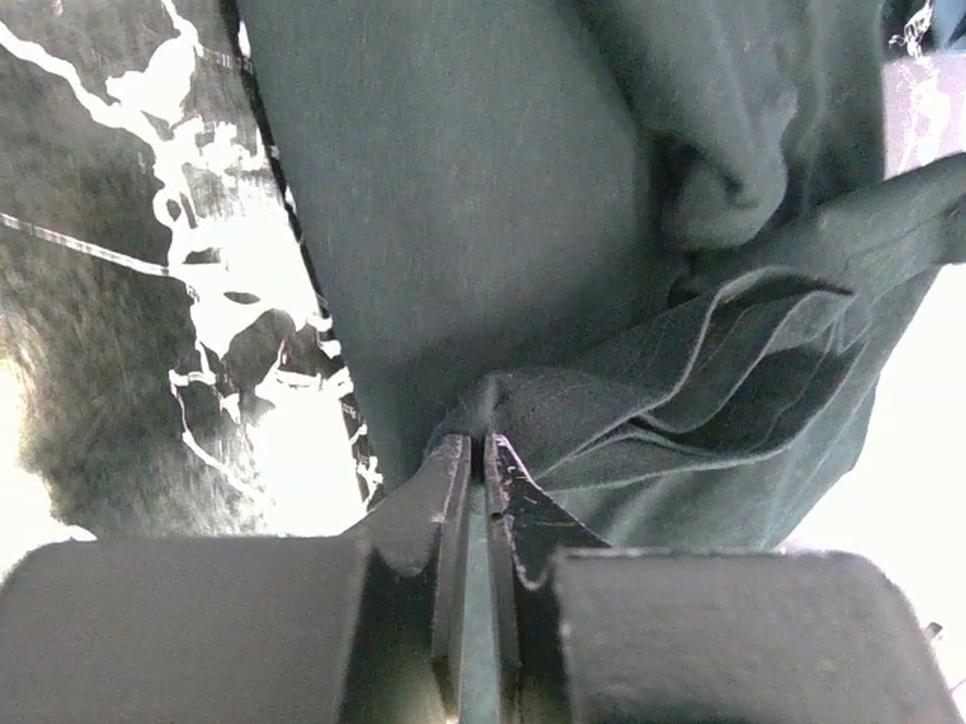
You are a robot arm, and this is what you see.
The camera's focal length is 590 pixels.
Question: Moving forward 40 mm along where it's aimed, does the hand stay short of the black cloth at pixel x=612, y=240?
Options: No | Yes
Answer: Yes

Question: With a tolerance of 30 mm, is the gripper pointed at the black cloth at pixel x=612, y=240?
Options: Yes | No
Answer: No

